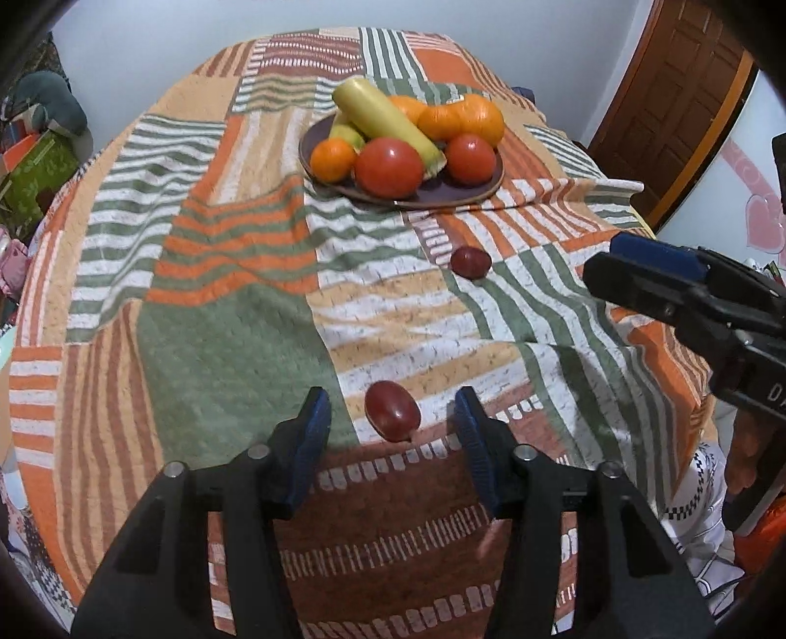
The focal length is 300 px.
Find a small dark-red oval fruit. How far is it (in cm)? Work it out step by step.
Location: (391, 409)
Edges: (370, 387), (412, 433)
Apparent size = sqrt((412 - 370)**2 + (433 - 387)**2) = 62 px
Physical size ~ 2.6 cm
Depth = focal length * physical size / apparent size = 300 * 2.6 / 62 = 12.6 cm
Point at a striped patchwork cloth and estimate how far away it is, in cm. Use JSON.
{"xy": [200, 285], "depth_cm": 16.0}
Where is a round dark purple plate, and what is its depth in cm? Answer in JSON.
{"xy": [437, 191], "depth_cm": 23.2}
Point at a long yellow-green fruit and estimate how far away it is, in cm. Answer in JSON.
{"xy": [367, 107], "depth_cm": 20.2}
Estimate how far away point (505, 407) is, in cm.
12.9
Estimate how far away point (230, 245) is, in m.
0.188
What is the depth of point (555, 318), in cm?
16.2
